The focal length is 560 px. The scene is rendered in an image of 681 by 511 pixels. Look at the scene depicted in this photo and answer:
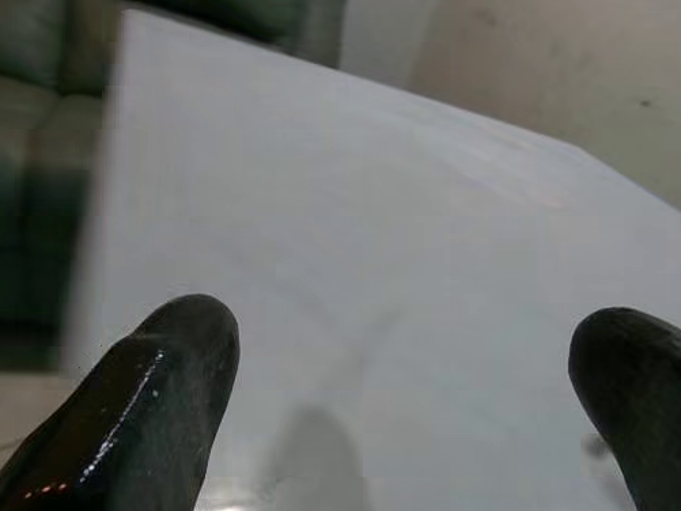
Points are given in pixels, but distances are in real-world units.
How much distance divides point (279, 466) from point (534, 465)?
89 mm

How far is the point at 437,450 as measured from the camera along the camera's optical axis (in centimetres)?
17.0

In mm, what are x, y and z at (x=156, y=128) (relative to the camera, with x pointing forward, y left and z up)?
(355, 115, 80)

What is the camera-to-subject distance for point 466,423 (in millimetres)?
187

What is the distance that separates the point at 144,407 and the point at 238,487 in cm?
8.0

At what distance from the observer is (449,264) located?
314 millimetres

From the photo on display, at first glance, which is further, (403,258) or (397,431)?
(403,258)

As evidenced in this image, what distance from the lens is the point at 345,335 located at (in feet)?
0.70

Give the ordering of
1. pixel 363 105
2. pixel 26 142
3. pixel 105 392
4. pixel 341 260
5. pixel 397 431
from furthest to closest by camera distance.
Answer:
pixel 26 142 > pixel 363 105 > pixel 341 260 > pixel 397 431 > pixel 105 392

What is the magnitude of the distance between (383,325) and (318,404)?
6.4 cm

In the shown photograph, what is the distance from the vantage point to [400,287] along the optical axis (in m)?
0.27

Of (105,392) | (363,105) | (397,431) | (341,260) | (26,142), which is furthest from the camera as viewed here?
(26,142)

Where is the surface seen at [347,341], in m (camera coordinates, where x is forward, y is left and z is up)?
(0.209, -0.003, -0.033)

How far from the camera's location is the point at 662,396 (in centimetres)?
7.3

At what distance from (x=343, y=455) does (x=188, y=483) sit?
0.273 feet

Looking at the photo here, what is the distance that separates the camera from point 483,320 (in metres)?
0.26

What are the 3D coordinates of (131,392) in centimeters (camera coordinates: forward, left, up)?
(6.6, 2.5, -1.6)

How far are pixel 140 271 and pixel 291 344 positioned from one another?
64mm

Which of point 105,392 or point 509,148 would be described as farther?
point 509,148

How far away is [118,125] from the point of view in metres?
0.34

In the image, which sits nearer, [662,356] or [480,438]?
[662,356]

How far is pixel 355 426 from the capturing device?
0.17 metres

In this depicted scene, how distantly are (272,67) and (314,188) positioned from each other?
39.2cm
